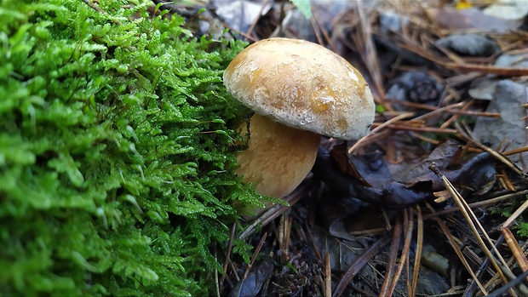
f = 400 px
What would you say the width of the mushroom stem is?
Answer: 0.034 metres.
need width of the mushroom
Answer: 0.058 metres.
Which is closer to where the photo was taken from, the mushroom stem or the mushroom?
Answer: The mushroom.
What is the depth value of the brown dry leaf at (468, 19)?
Answer: 0.316 metres.
